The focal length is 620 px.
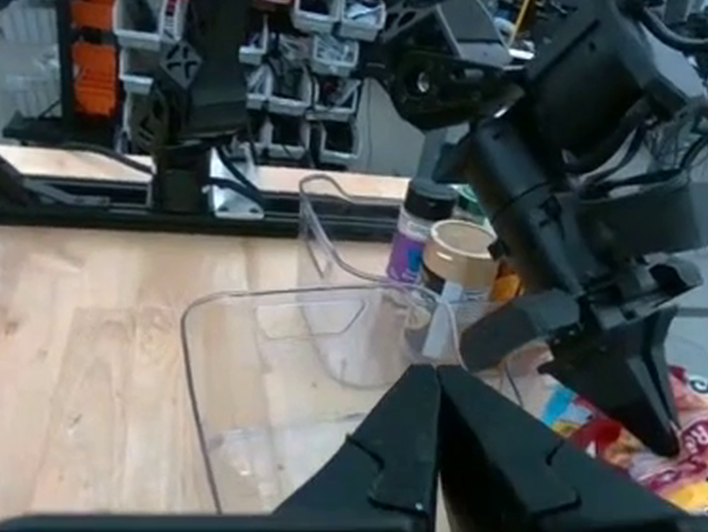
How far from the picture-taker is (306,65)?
2187 millimetres

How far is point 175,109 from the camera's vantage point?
0.548 meters

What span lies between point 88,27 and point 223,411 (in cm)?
231.8

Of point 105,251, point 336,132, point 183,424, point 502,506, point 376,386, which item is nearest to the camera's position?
point 502,506

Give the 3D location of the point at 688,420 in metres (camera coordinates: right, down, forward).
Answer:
(0.172, 0.080, 0.304)

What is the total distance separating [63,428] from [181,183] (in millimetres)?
284

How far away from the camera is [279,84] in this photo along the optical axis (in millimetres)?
2230

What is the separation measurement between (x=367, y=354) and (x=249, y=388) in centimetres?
10.3

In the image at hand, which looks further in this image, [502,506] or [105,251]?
[105,251]

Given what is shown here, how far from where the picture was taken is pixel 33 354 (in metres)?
0.443

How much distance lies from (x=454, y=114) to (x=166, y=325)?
287mm

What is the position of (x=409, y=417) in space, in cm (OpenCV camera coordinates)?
(0.7, 2.0, 8.0)

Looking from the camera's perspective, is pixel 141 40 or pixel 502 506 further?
pixel 141 40

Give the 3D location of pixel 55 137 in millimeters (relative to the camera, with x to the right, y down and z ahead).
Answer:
(-1170, -502, 2435)

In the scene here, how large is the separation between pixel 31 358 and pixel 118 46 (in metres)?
2.054

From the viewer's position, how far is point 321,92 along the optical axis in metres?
2.234

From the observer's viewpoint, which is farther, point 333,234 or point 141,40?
point 141,40

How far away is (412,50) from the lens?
1.158ft

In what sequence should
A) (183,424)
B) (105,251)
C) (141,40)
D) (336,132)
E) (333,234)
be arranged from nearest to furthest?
(183,424) → (105,251) → (333,234) → (141,40) → (336,132)

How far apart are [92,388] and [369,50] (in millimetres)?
1989

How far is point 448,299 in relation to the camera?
18.10 inches

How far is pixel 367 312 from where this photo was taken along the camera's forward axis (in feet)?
1.734

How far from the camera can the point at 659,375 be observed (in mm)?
297
